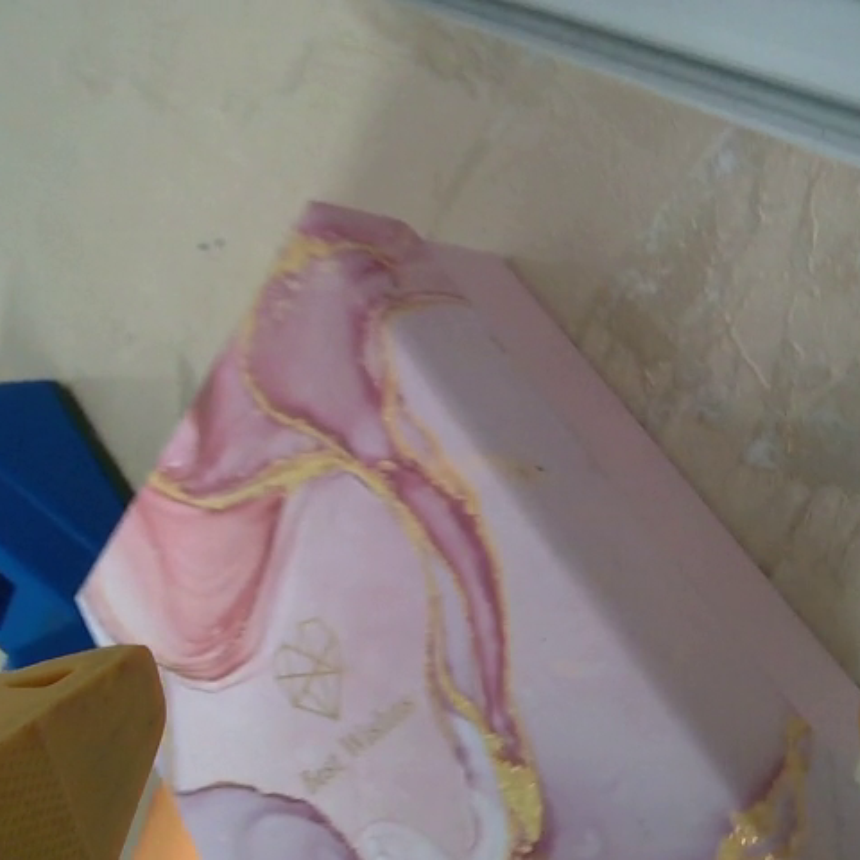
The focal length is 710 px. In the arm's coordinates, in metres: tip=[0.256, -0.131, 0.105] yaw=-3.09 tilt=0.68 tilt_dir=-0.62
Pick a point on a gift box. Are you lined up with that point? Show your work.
Gift box: pixel (441, 610)
Going straight down, the gripper lands at: (590, 628)
Gap right in the picture: about -0.031 m
Gap up in the picture: about -0.002 m
Picture right, in the arm's axes = (cos(yaw), sin(yaw)) = (cos(-3.09), sin(-3.09)) = (-0.999, -0.052)
Picture up, in the arm's axes = (-sin(yaw), cos(yaw)) = (0.052, -0.999)
Move = gap right * picture right + gap up * picture up = -0.031 * (-0.999, -0.052) + (-0.002) * (0.052, -0.999) = (0.031, 0.004) m
Goal = tip + move = (0.256, -0.131) + (0.031, 0.004) = (0.287, -0.127) m
Distance to move = sqrt(0.031^2 + 0.004^2) = 0.031 m
Lined up (within 0.02 m)? 0.031 >= 0.02, so no
